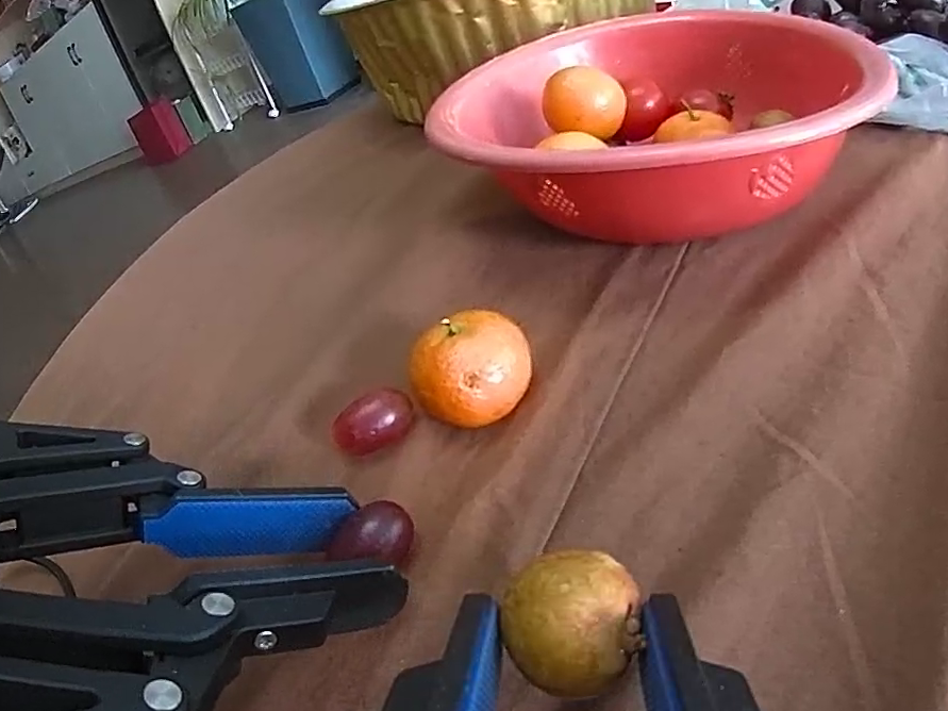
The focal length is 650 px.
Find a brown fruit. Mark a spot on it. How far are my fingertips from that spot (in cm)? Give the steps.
Where the fingertips would meet: at (573, 630), depth ≈ 12.9 cm
Brown fruit: at (571, 638), depth ≈ 11.1 cm
Forward = object depth - fingertip depth = 11.1 - 12.9 = -1.8 cm
Right of the fingertips ≈ 0.0 cm
Down from the fingertips ≈ -0.4 cm
Distance = √(forward² + right² + down²) = √((-1.8)² + 0.0² + (-0.4)²) = 1.8 cm
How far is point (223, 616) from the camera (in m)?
0.11
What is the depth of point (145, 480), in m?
0.14
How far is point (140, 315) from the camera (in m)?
0.32
